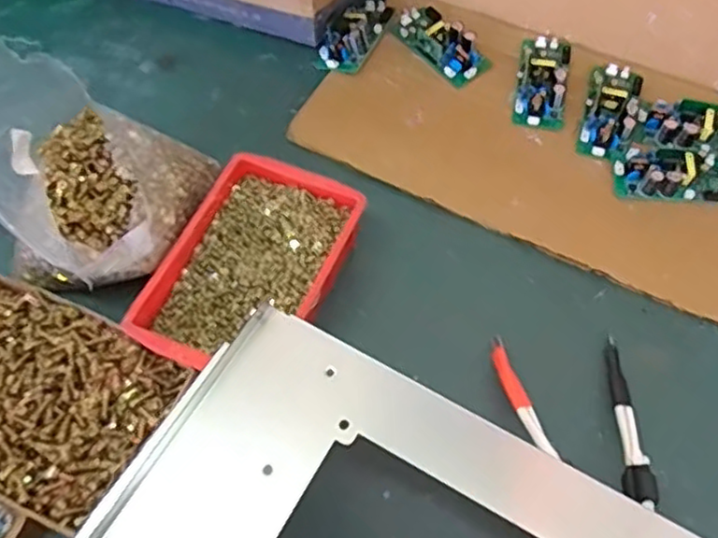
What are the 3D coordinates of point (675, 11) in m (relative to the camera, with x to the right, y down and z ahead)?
(0.337, -0.274, 0.692)

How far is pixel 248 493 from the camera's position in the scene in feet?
1.313

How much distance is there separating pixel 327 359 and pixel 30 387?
265mm

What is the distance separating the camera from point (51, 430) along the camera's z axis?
534 mm

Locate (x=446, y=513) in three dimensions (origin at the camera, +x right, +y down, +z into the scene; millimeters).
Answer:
(68, 189, 529)

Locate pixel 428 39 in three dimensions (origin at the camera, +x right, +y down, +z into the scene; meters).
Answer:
(0.078, -0.257, 0.746)

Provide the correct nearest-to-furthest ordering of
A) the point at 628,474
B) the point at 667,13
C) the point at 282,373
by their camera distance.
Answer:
1. the point at 282,373
2. the point at 628,474
3. the point at 667,13

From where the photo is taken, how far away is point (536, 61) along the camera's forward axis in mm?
717

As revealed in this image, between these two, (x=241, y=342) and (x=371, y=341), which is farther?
(x=371, y=341)

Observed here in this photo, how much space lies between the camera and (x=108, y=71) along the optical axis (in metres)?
0.759

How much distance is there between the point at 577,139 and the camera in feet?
2.274

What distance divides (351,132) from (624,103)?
0.288m

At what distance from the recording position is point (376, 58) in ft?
2.470

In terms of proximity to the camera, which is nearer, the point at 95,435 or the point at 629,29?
the point at 95,435

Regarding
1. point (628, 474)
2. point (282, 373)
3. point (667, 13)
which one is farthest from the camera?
point (667, 13)

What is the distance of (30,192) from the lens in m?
0.606

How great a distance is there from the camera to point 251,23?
785 mm

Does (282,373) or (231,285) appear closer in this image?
(282,373)

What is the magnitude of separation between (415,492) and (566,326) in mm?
199

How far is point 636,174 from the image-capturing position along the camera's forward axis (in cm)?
65.7

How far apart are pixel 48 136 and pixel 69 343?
0.197m

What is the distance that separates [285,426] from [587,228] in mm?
377

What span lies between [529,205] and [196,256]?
0.321 metres
